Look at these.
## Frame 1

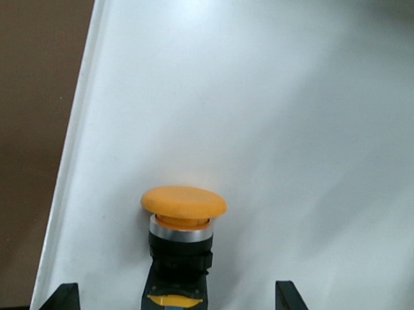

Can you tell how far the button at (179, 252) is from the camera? 16.9cm
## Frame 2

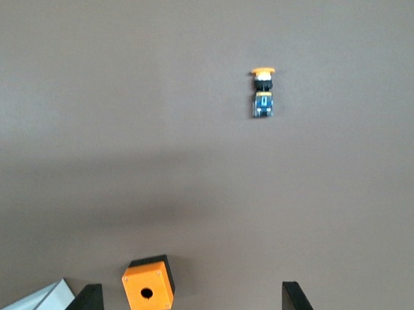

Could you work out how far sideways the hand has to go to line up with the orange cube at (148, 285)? Left 9.8cm
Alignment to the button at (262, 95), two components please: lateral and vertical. Right 9.6cm / up 15.5cm
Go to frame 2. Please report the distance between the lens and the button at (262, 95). 49.5cm
